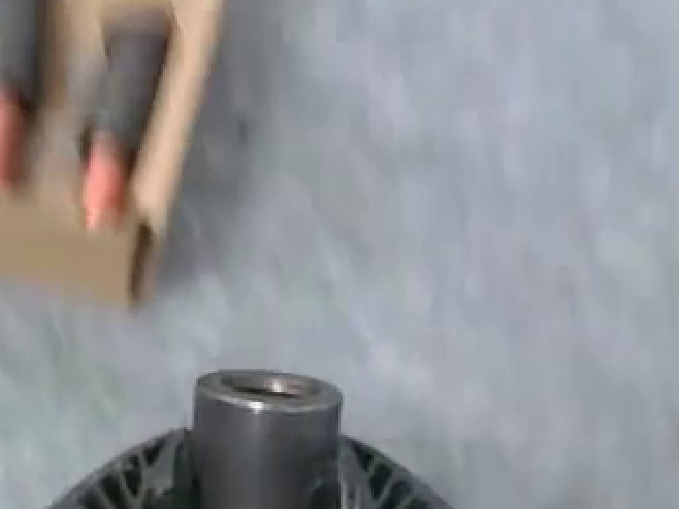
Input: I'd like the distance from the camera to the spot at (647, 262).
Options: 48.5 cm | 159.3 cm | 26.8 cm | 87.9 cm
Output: 26.8 cm
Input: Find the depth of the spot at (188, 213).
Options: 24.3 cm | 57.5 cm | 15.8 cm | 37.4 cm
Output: 24.3 cm
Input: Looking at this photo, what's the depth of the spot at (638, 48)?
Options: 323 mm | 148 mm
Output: 323 mm
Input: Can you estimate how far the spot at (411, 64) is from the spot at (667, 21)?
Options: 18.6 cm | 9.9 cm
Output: 9.9 cm
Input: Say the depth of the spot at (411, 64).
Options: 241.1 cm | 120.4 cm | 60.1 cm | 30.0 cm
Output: 30.0 cm
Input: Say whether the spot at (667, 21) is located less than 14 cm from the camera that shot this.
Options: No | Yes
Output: No
